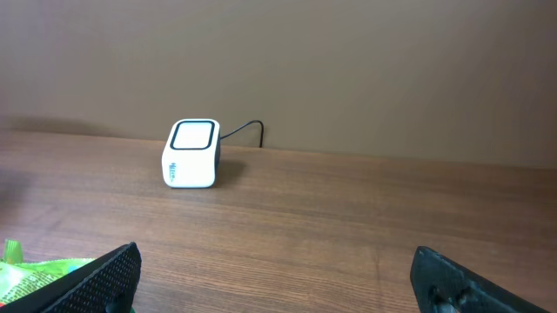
Query: Vertically, in the tool's frame, how far is it from the tool tip's line to the pale green packet at pixel <23, 276>?
Result: Go 5.6 in down.
Query: Gripper needs to go left or right to reach the pale green packet at pixel <23, 276>?
Result: It's left for the pale green packet at pixel <23, 276>.
Query: What's the forward offset of the pale green packet at pixel <23, 276> from the fingertips along the tool axis?
Result: 4.7 in from the fingertips.
